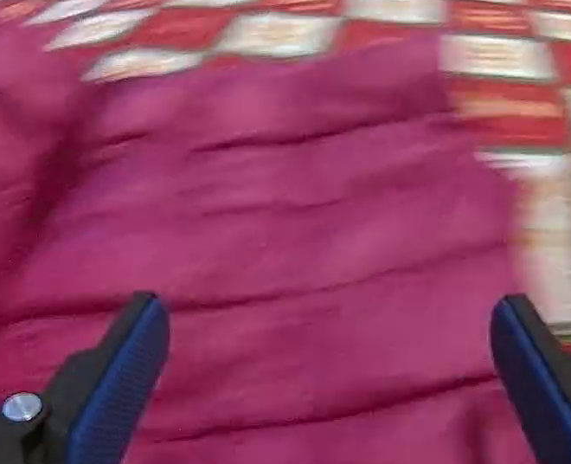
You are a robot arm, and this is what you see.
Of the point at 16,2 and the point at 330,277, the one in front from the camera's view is the point at 330,277.
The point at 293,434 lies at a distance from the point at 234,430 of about 18 millimetres.
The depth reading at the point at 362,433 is 148 millimetres.
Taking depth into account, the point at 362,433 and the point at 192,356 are 61 millimetres apart.
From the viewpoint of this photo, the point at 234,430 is 154 millimetres away.
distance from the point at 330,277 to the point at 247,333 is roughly 37 millimetres
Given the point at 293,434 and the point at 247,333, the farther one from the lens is the point at 247,333.
